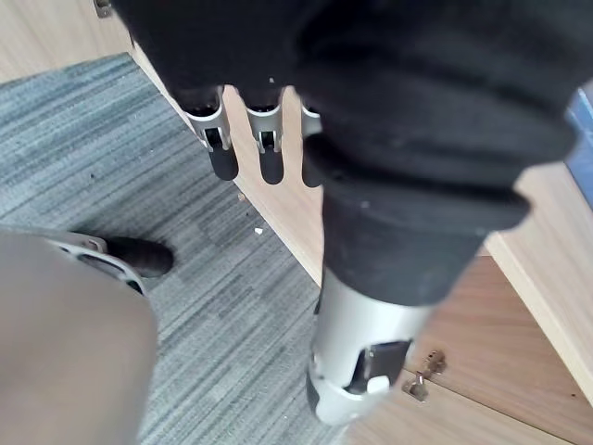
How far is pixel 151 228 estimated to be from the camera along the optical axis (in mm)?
544

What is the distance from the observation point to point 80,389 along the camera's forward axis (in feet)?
0.42

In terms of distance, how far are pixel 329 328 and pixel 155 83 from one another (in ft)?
2.22

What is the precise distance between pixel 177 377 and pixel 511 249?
57.0cm

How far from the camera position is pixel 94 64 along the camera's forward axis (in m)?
0.54

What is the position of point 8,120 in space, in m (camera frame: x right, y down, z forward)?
(-0.517, -0.191, 0.481)

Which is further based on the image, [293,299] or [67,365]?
[293,299]

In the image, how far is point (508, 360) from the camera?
17.67 inches

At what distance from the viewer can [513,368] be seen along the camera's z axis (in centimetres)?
43.4

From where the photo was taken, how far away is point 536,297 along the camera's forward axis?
0.23 metres

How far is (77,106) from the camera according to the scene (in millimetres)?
522

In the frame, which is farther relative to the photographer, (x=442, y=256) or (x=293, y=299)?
(x=293, y=299)

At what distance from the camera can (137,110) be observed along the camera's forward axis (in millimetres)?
559

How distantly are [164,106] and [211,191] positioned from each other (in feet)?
0.64

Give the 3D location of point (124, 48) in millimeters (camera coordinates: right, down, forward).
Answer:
(-327, -329, 508)

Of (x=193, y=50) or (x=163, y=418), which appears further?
(x=163, y=418)

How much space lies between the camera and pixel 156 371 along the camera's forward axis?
51.7 centimetres

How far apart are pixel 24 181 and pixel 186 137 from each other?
28.2 centimetres

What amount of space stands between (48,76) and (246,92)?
630 mm

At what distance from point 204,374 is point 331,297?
23.17 inches

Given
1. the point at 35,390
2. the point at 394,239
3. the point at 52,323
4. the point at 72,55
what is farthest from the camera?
the point at 72,55

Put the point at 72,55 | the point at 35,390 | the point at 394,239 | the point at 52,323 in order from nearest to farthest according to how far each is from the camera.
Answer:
1. the point at 394,239
2. the point at 35,390
3. the point at 52,323
4. the point at 72,55

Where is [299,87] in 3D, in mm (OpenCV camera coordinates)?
(-1, -27, 53)
